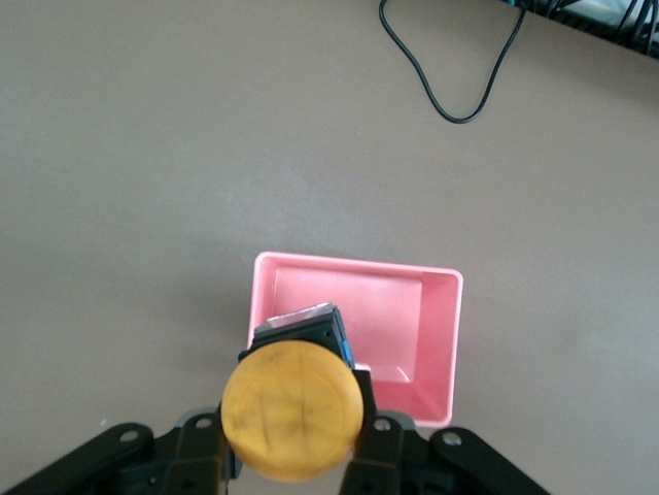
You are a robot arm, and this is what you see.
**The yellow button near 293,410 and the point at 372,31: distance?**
Roughly 33.9 cm.

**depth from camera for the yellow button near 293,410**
That's 11.3 cm.

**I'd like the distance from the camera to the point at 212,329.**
That's 33.4 cm.

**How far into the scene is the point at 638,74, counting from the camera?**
The depth is 36.3 cm.

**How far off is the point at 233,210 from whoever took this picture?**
33.8 cm or so.

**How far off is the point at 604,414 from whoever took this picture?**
It's about 35.3 cm away.

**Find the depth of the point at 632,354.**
Depth: 35.6 cm.

